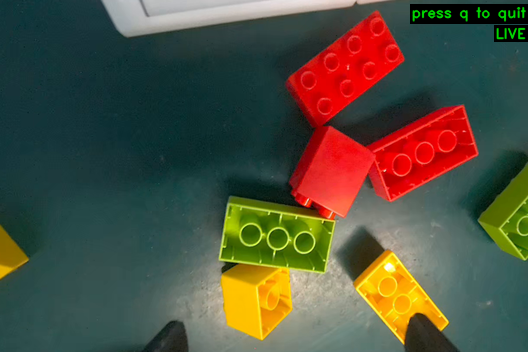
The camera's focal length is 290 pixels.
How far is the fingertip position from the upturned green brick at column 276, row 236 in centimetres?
8.2 centimetres
